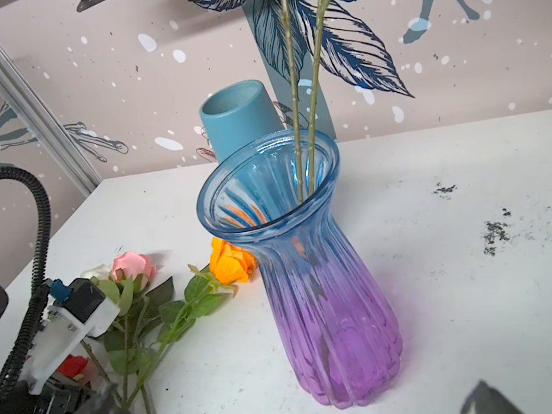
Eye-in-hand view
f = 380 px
Would a camera move just long enough to touch the purple vase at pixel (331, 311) be too short to touch the orange rose at pixel (233, 263)?
yes
If the image were rotated 90 degrees counterclockwise, would the purple vase be above or below the orange rose at pixel (233, 263)?
above
If the purple vase is tapped gently on its right side as the camera sees it, so it shifts a bit, are the orange rose at pixel (233, 263) and the purple vase further apart or closer together afterwards?
closer together
If the camera's far clipping plane were pulled steadily inward, which of the orange rose at pixel (233, 263) or the purple vase would get clipped first?
the orange rose
